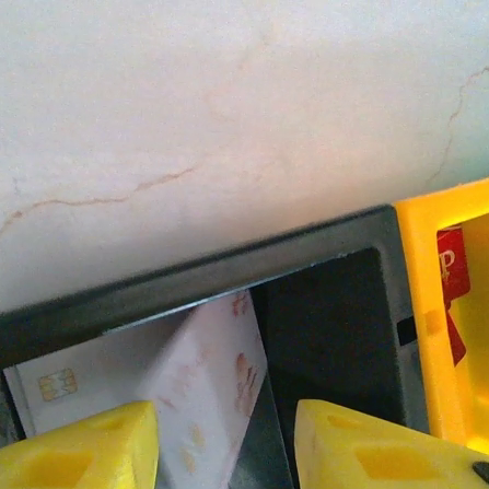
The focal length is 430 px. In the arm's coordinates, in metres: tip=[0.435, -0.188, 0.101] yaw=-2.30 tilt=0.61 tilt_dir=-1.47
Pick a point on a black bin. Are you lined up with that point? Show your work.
Black bin: at (142, 290)
Going straight down, the gripper lands at: (144, 357)
Error right in the picture ≈ -0.017 m
Error up in the picture ≈ 0.030 m
Picture right, in the arm's axes = (cos(yaw), sin(yaw)) = (cos(-2.30), sin(-2.30)) = (-0.666, -0.746)
Picture up, in the arm's axes = (-sin(yaw), cos(yaw)) = (0.746, -0.666)
Move = error right × picture right + error up × picture up = -0.017 × (-0.666, -0.746) + 0.030 × (0.746, -0.666) = (0.034, -0.007) m
New position = tip + move = (0.435, -0.188) + (0.034, -0.007) = (0.469, -0.195) m
Distance to move = √(0.034² + (-0.007)²) = 0.035 m
Lined up (within 0.02 m)? 0.035 ≥ 0.02, so no
